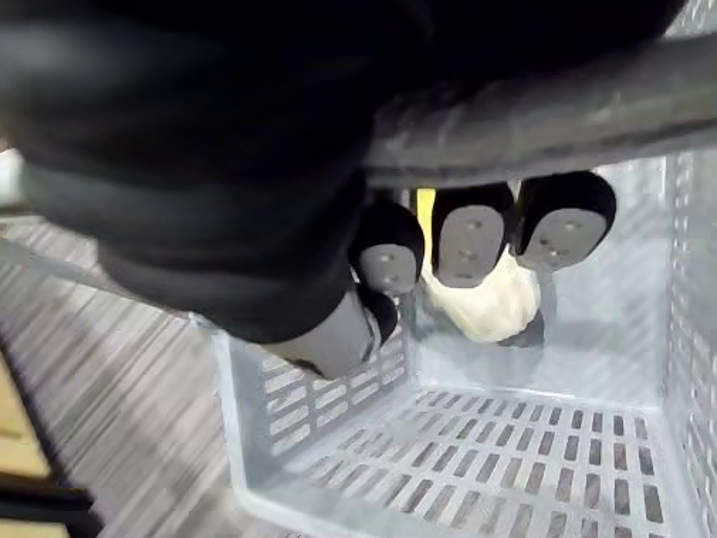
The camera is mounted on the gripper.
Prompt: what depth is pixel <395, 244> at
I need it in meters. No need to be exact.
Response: 0.10

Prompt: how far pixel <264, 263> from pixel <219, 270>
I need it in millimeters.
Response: 8

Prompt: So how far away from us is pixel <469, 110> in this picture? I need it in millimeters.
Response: 66

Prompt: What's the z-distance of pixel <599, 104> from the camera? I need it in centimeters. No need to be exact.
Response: 6

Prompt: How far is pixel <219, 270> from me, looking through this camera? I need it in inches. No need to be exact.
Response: 3

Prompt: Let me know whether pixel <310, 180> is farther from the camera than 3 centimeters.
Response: Yep.

